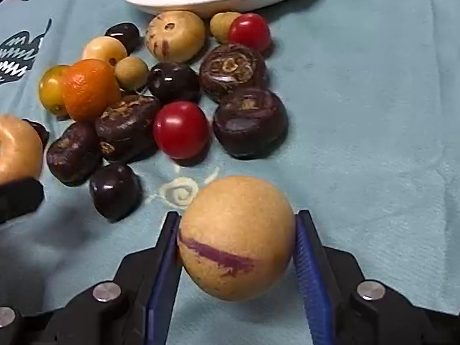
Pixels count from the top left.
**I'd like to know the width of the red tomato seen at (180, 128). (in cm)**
3.2 cm

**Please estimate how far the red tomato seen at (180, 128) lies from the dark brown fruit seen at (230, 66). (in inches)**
2.2 in

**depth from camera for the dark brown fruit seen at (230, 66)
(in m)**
0.226 m

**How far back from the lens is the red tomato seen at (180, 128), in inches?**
7.8 in

